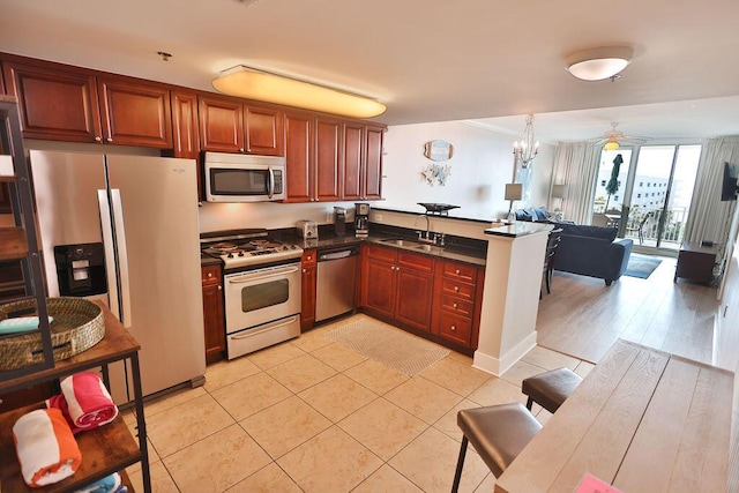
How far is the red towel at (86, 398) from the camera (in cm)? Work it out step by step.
Edge pixels: (47, 407), (100, 377)
Physical span ≈ 21.8 cm
Span in the image = sqrt((100 - 47)^2 + (407 - 377)^2) = 61 px
Focal length ≈ 360 px
Depth = focal length * physical span / span in the image = 360 * 21.8 / 61 = 128.7 cm
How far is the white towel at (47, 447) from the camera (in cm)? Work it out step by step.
Edge pixels: (30, 411), (58, 482)
Physical span ≈ 22.8 cm
Span in the image = sqrt((58 - 30)^2 + (482 - 411)^2) = 76 px
Depth = focal length * physical span / span in the image = 360 * 22.8 / 76 = 108.0 cm
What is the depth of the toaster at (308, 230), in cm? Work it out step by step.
Edge pixels: (296, 229), (318, 229)
Physical span ≈ 24.4 cm
Span in the image = 318 - 296 = 22 px
Depth = focal length * physical span / span in the image = 360 * 24.4 / 22 = 399.3 cm
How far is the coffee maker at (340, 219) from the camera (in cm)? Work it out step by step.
Edge pixels: (339, 206), (339, 236)
Physical span ≈ 35.8 cm
Span in the image = 236 - 206 = 30 px
Depth = focal length * physical span / span in the image = 360 * 35.8 / 30 = 429.6 cm
